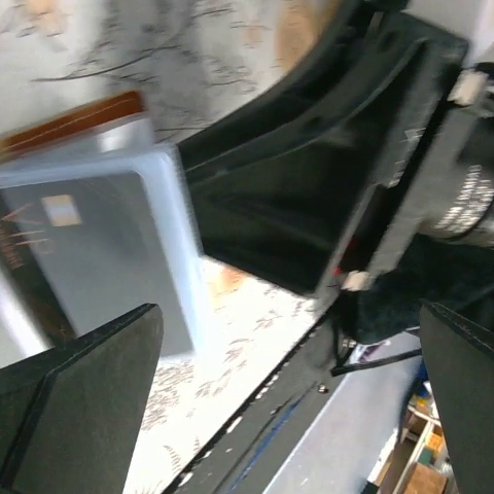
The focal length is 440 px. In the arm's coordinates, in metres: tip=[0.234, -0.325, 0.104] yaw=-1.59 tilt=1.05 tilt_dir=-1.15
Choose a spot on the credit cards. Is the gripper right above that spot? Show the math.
Credit cards: pixel (97, 257)
Going straight down, the gripper lands at: (113, 239)
Gap right in the picture ~ -0.025 m
Gap up in the picture ~ 0.012 m (as if seen from straight overhead; perspective puts the point's pixel below the landing spot)
Picture right, in the arm's axes = (cos(yaw), sin(yaw)) = (cos(-1.59), sin(-1.59)) = (-0.019, -1.000)
Picture up, in the arm's axes = (-sin(yaw), cos(yaw)) = (1.000, -0.019)
Move = gap right * picture right + gap up * picture up = -0.025 * (-0.019, -1.000) + 0.012 * (1.000, -0.019) = (0.012, 0.025) m
Target = tip + move = (0.234, -0.325) + (0.012, 0.025) = (0.246, -0.300) m
Length of the move = sqrt(0.012**2 + 0.025**2) = 0.028 m
Lined up (within 0.02 m)? 0.028 >= 0.02, so no
